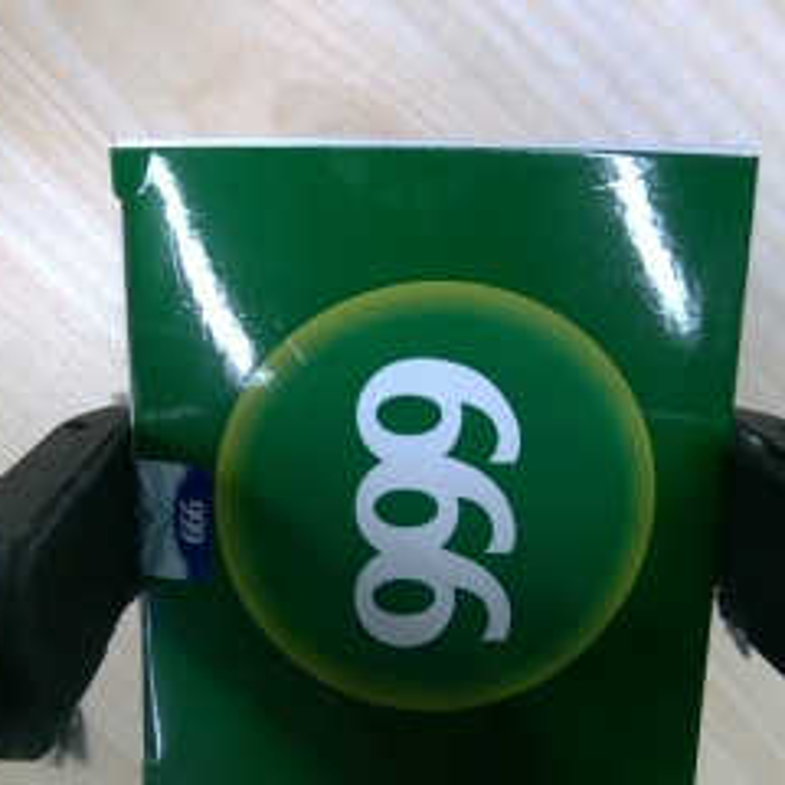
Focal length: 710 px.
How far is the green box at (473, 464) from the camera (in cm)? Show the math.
Physical size ≈ 6.5 cm
Opposite edges: (148, 464), (721, 464)
Size in pixels = 721 − 148 = 573 px
Distance = focal length × physical size / size in pixels = 710 × 6.5 / 573 = 8.1 cm
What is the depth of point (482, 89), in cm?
15.3
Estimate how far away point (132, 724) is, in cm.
18.2
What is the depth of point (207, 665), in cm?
8.5
